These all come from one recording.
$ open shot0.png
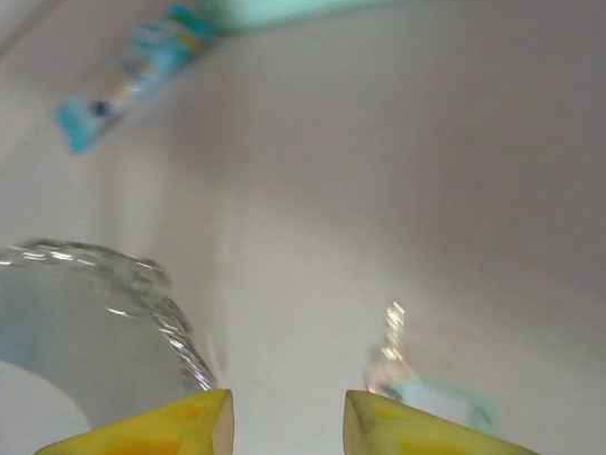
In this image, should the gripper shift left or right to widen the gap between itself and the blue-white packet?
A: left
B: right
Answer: B
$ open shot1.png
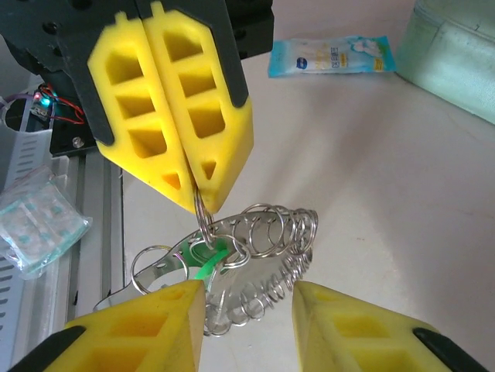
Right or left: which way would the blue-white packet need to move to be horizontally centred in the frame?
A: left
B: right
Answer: A
